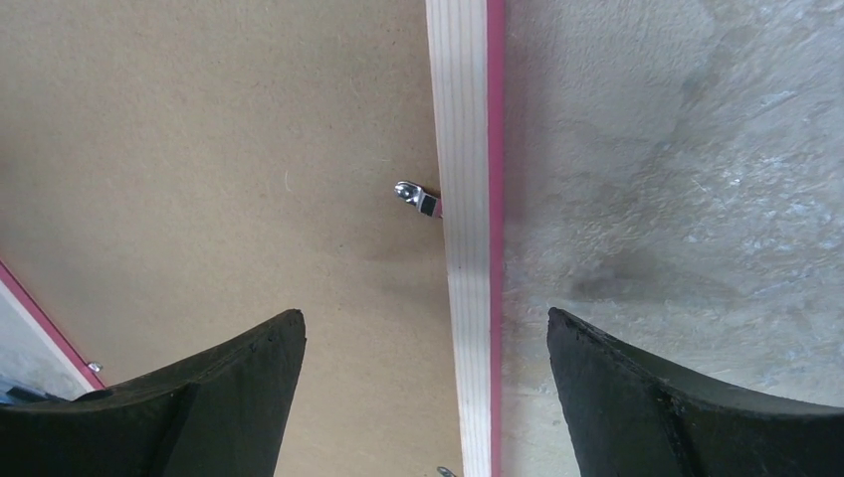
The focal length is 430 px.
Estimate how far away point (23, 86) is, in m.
0.181
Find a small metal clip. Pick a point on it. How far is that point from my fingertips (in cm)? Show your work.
Where the fingertips would meet: pixel (424, 321), depth ≈ 14.8 cm
Small metal clip: pixel (411, 193), depth ≈ 14.3 cm
Ahead = object depth − fingertip depth = 14.3 − 14.8 = -0.5 cm
Right of the fingertips ≈ -0.4 cm
Down from the fingertips ≈ -4.3 cm
Total distance = √(ahead² + right² + down²) = √((-0.5)² + (-0.4)² + (-4.3)²) = 4.3 cm
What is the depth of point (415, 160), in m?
0.137
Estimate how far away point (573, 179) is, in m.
0.131
